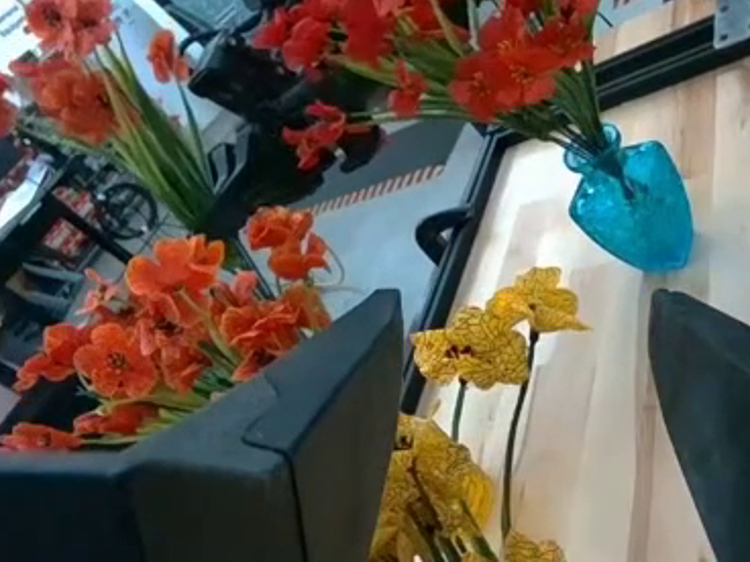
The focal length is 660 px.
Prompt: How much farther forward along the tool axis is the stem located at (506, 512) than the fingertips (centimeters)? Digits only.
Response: 27.1

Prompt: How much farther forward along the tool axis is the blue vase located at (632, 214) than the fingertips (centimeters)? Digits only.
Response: 36.6

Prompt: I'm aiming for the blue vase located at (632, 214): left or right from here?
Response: right

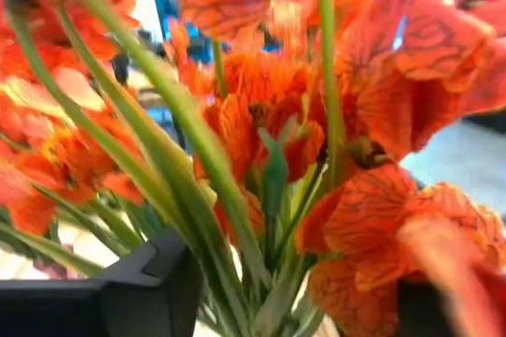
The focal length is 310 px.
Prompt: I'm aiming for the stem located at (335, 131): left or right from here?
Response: right

